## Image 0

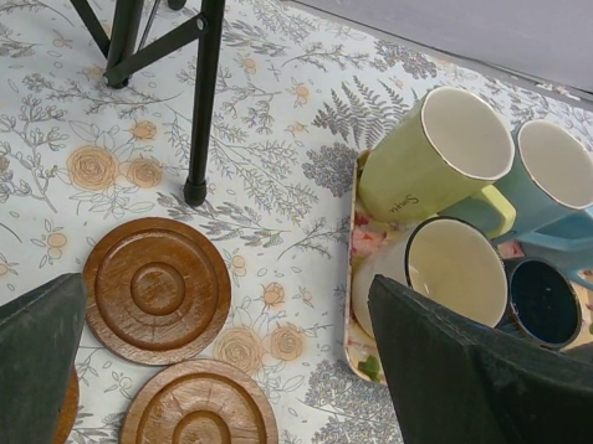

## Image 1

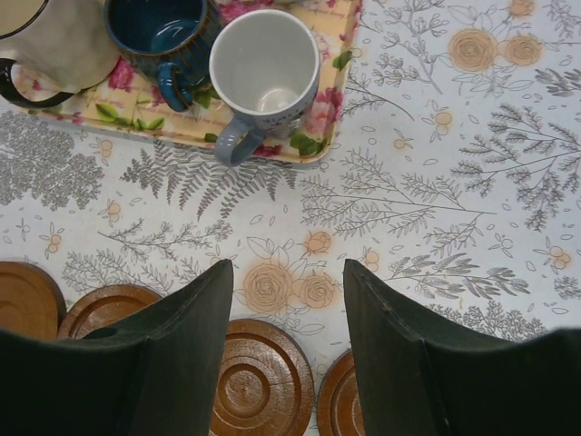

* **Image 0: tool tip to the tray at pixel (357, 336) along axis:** 11 centimetres
